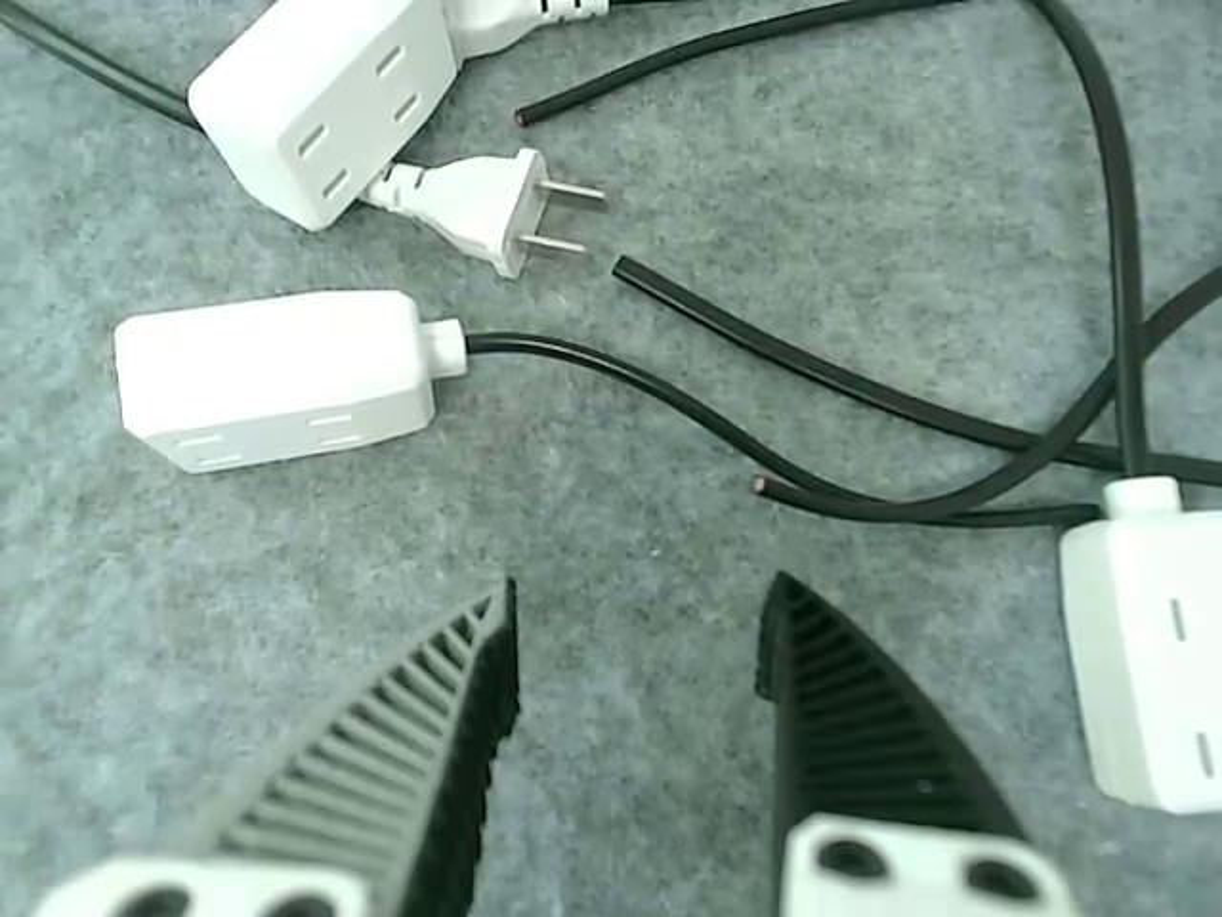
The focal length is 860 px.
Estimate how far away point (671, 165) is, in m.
0.193
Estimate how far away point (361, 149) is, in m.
0.172
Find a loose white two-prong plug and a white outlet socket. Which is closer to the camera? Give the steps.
Loose white two-prong plug: pixel (485, 199), depth ≈ 17.4 cm
White outlet socket: pixel (268, 381), depth ≈ 14.6 cm
Compare the depths: 14.6 < 17.4
Closer: white outlet socket
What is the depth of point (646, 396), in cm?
17.7
